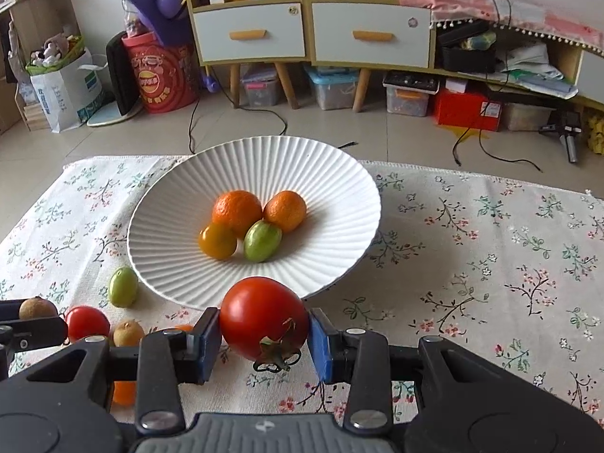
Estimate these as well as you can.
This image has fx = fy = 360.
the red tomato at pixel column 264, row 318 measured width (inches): 1.4
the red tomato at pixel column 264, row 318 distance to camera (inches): 4.8
